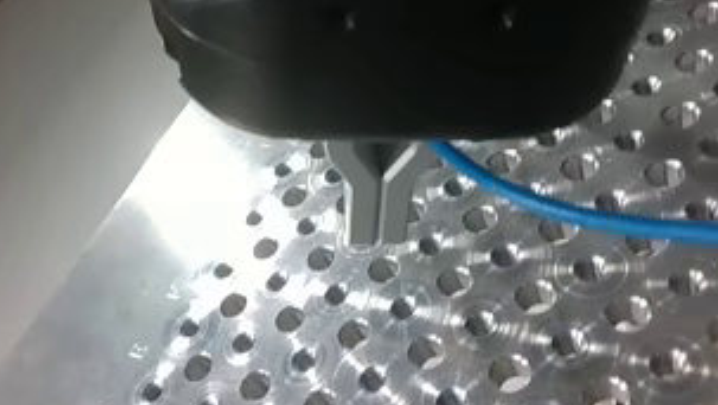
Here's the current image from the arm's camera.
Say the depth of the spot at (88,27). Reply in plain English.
2.001 m or so.

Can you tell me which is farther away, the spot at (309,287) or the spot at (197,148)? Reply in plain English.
Looks like the spot at (197,148).

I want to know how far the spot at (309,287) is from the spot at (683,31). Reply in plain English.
About 0.126 m, straight-line.

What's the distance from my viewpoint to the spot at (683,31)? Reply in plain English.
0.206 m.

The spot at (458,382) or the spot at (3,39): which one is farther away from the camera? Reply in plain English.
The spot at (3,39), by depth.

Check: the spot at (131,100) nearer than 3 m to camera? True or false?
true

